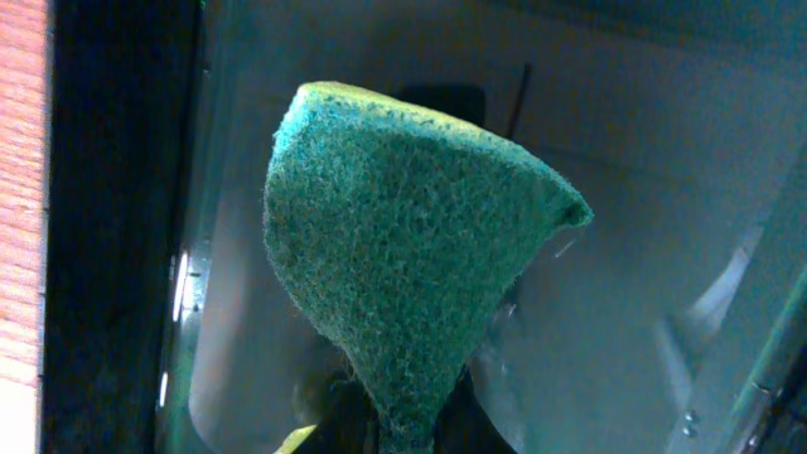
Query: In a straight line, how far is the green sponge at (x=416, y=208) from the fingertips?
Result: approx 4.5 centimetres
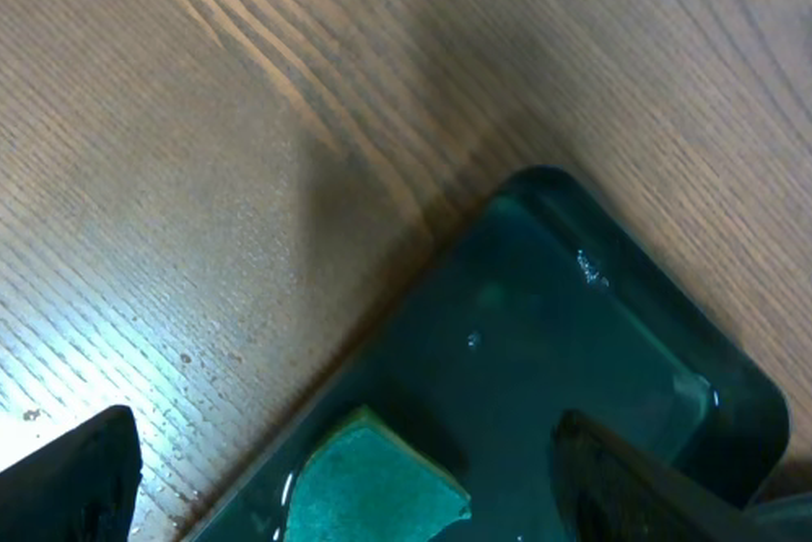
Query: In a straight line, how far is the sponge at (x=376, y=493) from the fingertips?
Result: approx 14.9 centimetres
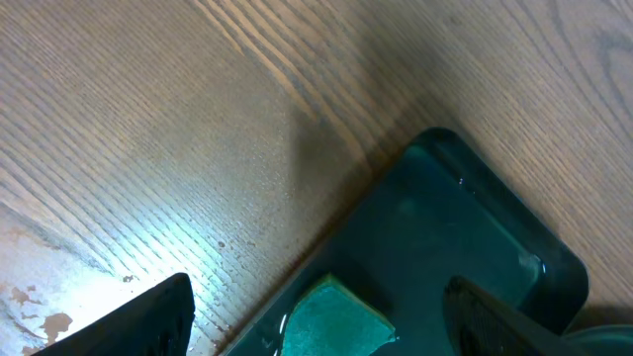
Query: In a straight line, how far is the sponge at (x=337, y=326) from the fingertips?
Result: approx 14.9 centimetres
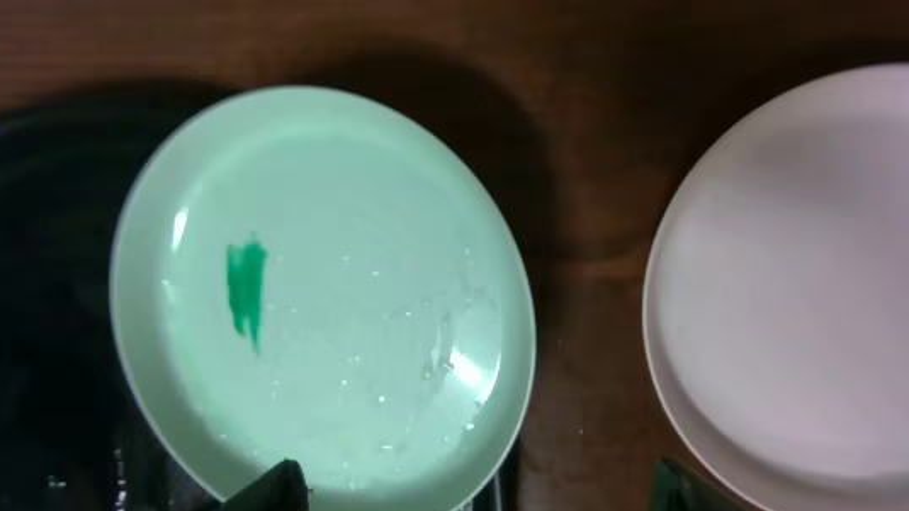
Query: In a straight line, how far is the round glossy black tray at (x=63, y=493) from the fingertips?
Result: approx 27.8 centimetres
